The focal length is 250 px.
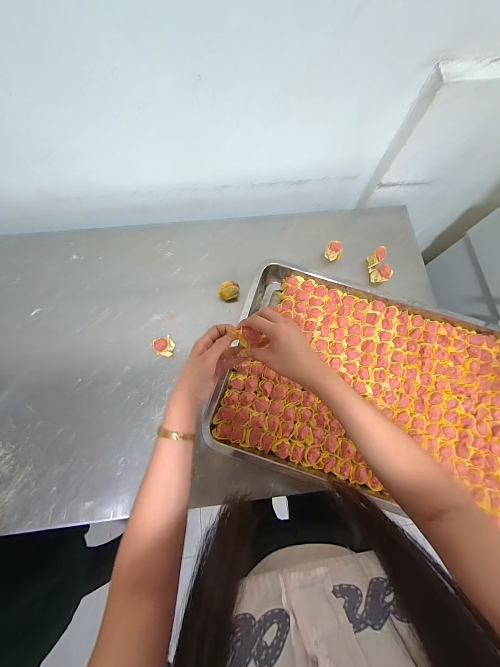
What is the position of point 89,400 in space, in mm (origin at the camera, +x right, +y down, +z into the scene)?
(-315, 132, 494)

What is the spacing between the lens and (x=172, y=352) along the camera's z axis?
1.690ft

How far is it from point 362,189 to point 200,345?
0.550 meters

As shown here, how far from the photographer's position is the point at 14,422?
0.485 meters

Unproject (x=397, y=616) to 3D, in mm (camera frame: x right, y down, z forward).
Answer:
(98, 188, 168)

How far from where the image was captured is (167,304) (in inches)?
21.69

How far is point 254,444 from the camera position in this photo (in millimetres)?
455

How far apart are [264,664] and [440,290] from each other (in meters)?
0.893

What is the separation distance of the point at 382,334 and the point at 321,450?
0.260 m

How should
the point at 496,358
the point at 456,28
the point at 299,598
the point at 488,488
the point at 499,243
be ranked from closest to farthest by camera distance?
the point at 299,598 → the point at 456,28 → the point at 488,488 → the point at 496,358 → the point at 499,243

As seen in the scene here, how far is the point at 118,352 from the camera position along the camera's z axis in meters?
0.521

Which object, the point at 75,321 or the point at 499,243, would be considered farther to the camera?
the point at 499,243

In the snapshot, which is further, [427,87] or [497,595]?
[427,87]

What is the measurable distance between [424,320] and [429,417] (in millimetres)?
195

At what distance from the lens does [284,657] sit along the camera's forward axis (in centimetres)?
15.7

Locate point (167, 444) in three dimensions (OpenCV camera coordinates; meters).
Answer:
(-0.106, 0.142, 0.324)

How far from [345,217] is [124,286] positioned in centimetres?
56.5

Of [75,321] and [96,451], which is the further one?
[75,321]

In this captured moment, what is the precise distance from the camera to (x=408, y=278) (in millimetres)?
583

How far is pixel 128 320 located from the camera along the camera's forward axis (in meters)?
0.539

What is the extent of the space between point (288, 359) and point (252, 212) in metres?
0.440

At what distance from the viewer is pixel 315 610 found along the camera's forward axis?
0.177 metres

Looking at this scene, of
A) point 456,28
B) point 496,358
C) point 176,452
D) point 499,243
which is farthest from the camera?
point 499,243
